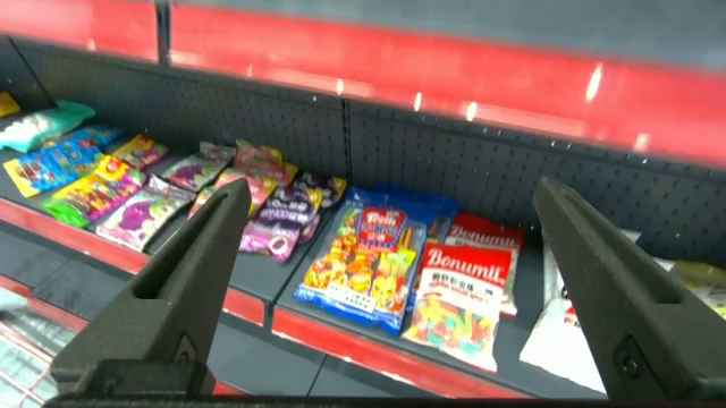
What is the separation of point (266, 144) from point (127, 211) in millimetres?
285

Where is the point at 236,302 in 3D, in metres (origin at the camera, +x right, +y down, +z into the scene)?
(-0.191, 0.151, 0.576)

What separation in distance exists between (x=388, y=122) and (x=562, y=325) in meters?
0.40

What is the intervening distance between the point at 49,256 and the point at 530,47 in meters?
1.42

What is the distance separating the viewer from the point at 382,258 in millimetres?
566

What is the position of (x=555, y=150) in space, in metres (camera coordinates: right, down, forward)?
(0.294, -0.083, 0.553)

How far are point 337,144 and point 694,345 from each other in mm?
663

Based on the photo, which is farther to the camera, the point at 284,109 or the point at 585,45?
the point at 284,109

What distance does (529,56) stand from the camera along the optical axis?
0.631 feet

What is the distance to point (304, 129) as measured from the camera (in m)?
0.71

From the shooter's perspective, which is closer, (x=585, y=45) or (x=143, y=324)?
(x=143, y=324)

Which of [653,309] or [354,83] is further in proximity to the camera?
[354,83]

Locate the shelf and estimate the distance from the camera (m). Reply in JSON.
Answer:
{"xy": [329, 332], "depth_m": 0.523}

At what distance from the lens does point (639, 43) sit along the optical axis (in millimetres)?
184

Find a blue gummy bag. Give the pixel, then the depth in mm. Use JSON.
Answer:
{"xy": [369, 255], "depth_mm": 571}

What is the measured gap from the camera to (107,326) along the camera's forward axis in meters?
0.07

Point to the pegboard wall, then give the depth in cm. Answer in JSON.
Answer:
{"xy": [455, 143], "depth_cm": 61.1}

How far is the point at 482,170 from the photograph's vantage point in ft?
2.05

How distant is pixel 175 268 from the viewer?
0.283ft

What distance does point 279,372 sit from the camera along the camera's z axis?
2.789 feet
